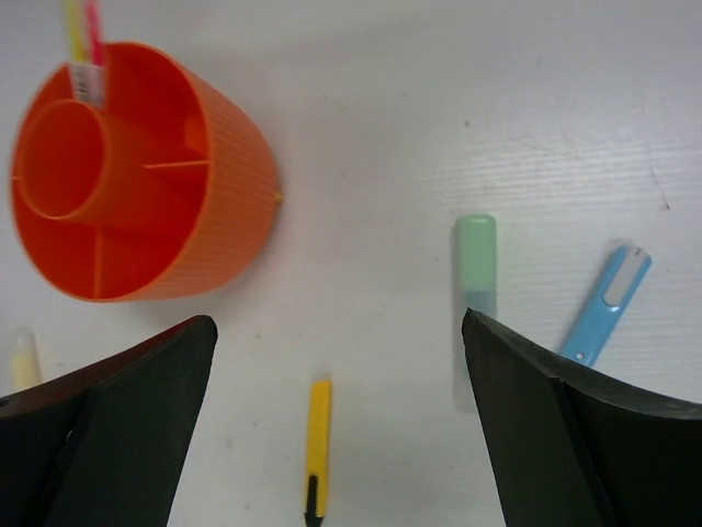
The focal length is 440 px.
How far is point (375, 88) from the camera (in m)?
0.299
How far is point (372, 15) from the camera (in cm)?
30.2
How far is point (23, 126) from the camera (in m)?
0.251
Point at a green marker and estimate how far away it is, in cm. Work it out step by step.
Location: (476, 230)
Edge pixels: (457, 265), (496, 265)
Apparent size = 496 - 457 = 39 px
Physical size ~ 2.2 cm
Depth = focal length * physical size / apparent size = 440 * 2.2 / 39 = 24.8 cm
